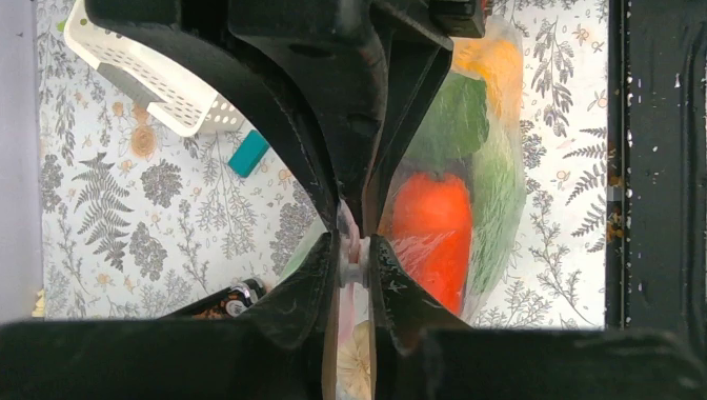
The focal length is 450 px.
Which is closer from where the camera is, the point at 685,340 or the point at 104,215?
the point at 685,340

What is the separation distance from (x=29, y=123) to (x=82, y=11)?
0.757 feet

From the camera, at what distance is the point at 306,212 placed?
0.499 metres

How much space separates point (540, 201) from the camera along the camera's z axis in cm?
41.9

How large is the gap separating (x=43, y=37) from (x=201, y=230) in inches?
14.18

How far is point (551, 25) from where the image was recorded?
0.407m

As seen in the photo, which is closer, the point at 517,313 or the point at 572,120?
the point at 572,120

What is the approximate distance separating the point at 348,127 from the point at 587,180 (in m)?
0.368

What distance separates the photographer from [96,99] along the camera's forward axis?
589 millimetres

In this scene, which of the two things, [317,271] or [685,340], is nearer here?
[317,271]

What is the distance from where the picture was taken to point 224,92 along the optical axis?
4.18 inches

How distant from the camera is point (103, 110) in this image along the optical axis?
1.921ft

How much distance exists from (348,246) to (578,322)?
14.02 inches

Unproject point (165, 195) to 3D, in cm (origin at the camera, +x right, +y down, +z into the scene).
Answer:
(-23.1, -0.6, 56.0)

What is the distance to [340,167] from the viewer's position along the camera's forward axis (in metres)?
0.123

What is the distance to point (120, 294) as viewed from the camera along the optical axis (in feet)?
1.943

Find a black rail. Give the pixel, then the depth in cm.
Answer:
(702, 183), 37.4 cm

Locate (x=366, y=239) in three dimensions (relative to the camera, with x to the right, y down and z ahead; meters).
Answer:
(0.004, 0.013, 0.152)
